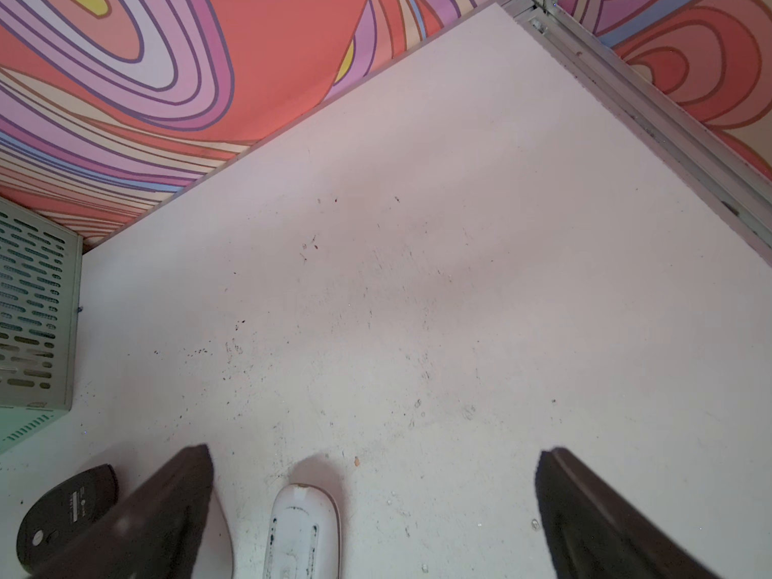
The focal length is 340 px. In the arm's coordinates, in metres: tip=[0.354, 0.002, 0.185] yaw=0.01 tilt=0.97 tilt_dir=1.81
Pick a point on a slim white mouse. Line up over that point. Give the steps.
Slim white mouse: pixel (305, 529)
Where the gripper would land: (458, 463)
Error right in the picture ≈ -0.104 m
Error up in the picture ≈ -0.039 m
Picture right, in the arm's axes = (cos(yaw), sin(yaw)) = (cos(0.01), sin(0.01)) = (1.000, 0.010)
Picture up, in the arm's axes = (-sin(yaw), cos(yaw)) = (-0.010, 1.000)
Move = error right × picture right + error up × picture up = -0.104 × (1.000, 0.010) + (-0.039) × (-0.010, 1.000) = (-0.104, -0.040) m
Target = tip + move = (0.354, 0.002) + (-0.104, -0.040) = (0.250, -0.038) m
Length of the move = √((-0.104)² + (-0.040)²) = 0.111 m
Lined up before moving (within 0.02 m)? 0.111 ≥ 0.02, so no
